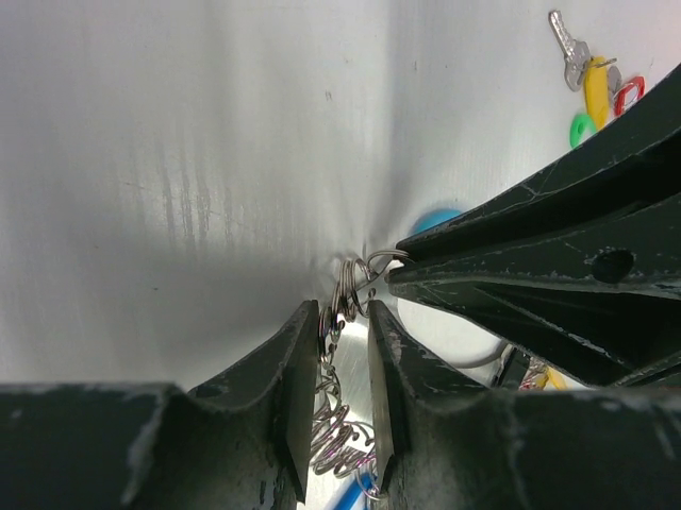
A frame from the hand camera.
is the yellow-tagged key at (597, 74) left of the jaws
no

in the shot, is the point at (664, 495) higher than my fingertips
no

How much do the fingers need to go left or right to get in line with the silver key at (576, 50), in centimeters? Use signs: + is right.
+13.2

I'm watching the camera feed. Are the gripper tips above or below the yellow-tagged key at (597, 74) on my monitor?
below

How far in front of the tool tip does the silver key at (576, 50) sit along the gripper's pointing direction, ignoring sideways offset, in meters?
0.153

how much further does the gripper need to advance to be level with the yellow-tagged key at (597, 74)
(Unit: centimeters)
15.8

